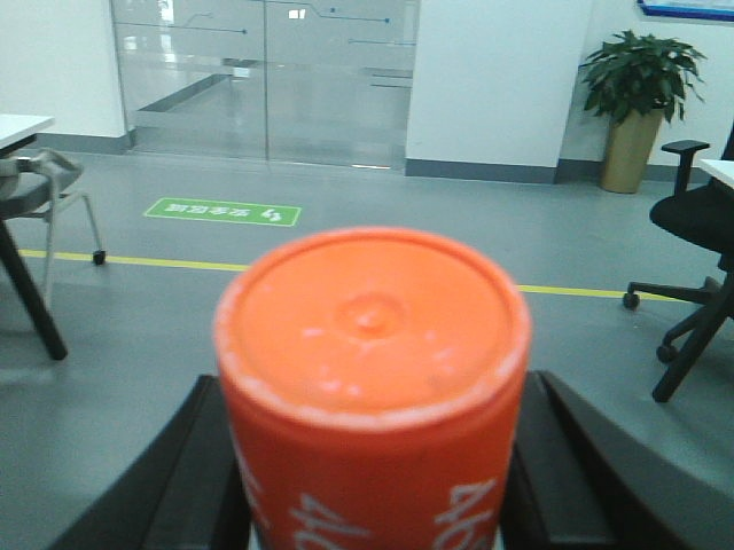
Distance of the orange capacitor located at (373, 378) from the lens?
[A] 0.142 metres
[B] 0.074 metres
[B]
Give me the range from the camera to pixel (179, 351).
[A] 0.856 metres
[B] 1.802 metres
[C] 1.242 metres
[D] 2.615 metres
[B]
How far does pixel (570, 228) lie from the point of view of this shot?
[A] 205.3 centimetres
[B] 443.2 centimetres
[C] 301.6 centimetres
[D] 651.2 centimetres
[C]
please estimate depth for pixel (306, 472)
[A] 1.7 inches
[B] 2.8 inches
[B]
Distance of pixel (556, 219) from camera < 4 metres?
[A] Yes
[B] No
[A]
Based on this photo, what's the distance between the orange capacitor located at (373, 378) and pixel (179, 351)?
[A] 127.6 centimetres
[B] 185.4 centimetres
[B]
